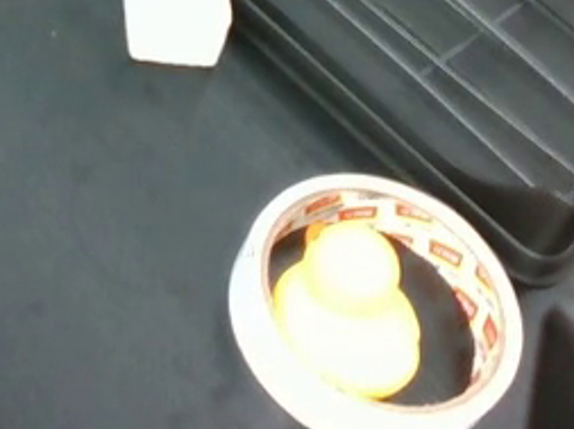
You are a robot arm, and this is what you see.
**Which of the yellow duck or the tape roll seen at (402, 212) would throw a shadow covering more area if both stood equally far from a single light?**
The tape roll

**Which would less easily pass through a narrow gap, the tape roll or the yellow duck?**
The tape roll

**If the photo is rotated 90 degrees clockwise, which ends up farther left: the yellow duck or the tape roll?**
The yellow duck

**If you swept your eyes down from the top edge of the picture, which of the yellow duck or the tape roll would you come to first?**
The tape roll

